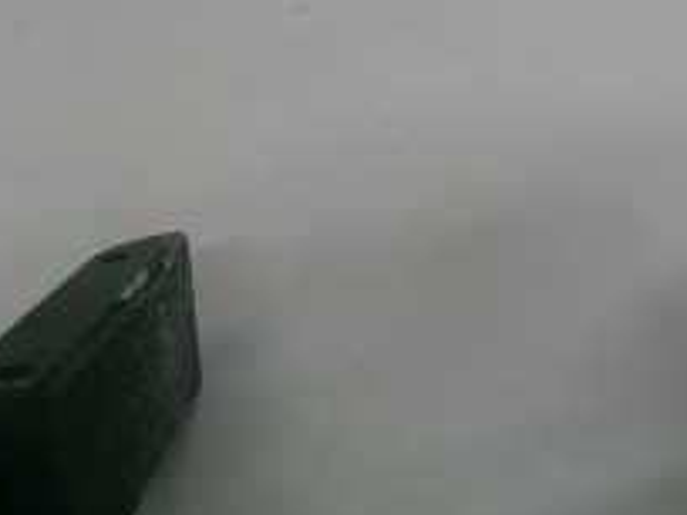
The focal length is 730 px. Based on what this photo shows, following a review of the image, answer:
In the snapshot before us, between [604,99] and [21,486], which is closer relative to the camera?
[21,486]

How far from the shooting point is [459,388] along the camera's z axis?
0.401 ft

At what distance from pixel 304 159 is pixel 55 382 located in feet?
0.252

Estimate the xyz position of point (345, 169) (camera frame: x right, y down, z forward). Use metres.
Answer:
(0.001, -0.016, 0.134)

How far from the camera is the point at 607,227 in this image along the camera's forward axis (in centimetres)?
12.7

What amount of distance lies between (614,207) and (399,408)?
0.172ft

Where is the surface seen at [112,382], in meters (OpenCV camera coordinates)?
(-0.023, 0.013, 0.078)

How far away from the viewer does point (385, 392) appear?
123mm

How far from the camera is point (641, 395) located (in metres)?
0.119

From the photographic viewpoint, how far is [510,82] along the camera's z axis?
0.445 feet

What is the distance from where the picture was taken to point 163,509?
121mm

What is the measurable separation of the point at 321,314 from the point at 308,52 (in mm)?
52

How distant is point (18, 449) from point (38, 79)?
0.328 ft

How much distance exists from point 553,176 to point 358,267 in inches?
1.54

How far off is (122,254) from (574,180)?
0.079 meters

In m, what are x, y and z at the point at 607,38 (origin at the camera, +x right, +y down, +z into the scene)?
(0.051, -0.042, 0.137)

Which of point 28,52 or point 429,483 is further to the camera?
point 28,52

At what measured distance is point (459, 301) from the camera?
0.415 ft

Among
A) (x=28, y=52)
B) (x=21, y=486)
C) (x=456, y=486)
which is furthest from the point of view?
(x=28, y=52)

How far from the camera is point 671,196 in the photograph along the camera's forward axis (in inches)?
5.00

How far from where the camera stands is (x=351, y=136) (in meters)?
0.136

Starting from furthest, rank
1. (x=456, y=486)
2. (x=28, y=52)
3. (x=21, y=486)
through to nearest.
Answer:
(x=28, y=52)
(x=456, y=486)
(x=21, y=486)
